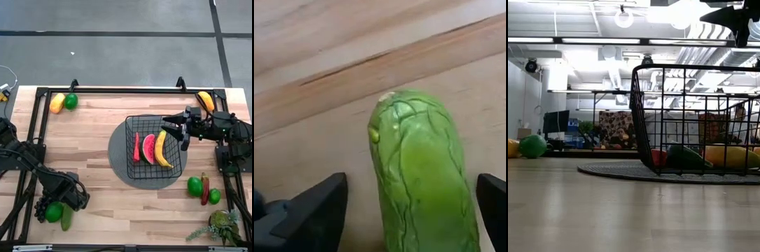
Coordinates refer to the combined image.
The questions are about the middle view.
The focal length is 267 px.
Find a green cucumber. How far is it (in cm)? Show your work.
Position in the image: (421, 204)
Edge pixels: (379, 198), (468, 183)
Size in pixels = sqrt((468 - 379)^2 + (198 - 183)^2) = 90 px
True size: about 3.0 cm
Depth = focal length * true size / size in pixels = 267 * 3.0 / 90 = 8.9 cm
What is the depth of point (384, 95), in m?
0.090
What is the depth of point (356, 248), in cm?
12.8
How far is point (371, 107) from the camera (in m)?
0.094
